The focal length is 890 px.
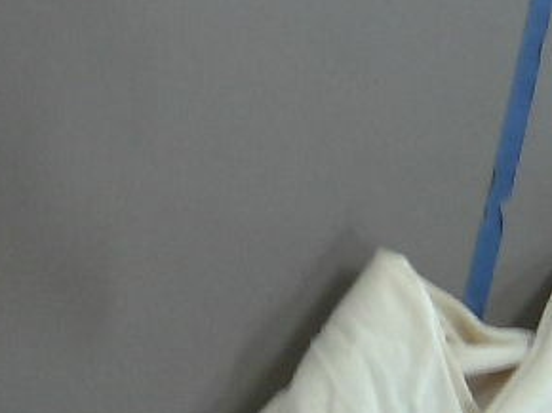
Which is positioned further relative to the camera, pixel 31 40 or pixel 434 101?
pixel 434 101

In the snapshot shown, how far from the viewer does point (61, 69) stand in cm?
21.4

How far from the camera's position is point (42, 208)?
21.2cm

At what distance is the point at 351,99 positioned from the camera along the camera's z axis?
0.847 feet

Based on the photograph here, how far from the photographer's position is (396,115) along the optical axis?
26.7 cm

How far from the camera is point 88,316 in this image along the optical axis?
218 mm

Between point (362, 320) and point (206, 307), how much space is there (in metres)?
0.042

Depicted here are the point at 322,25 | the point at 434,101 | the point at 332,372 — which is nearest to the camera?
the point at 332,372

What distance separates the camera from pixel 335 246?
257 mm

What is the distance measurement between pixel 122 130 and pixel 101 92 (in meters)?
0.011

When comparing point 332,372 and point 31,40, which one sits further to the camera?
point 332,372

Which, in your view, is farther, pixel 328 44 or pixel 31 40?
pixel 328 44

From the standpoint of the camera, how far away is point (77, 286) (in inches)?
8.53

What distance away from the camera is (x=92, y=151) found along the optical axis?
21.8 cm

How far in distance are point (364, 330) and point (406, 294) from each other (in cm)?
1.7

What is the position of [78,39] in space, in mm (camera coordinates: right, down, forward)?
(-49, -42, 216)

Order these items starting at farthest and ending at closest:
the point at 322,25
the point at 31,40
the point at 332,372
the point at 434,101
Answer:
the point at 434,101 > the point at 322,25 > the point at 332,372 > the point at 31,40

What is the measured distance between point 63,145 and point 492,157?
140 mm

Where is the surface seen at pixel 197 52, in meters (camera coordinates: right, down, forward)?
(-0.021, -0.041, 0.233)

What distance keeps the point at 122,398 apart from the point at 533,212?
0.151 m

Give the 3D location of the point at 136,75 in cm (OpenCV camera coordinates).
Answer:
(-3.6, -3.4, 22.4)

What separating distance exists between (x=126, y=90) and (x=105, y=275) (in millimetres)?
47

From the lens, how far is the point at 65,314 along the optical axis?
21.5 cm
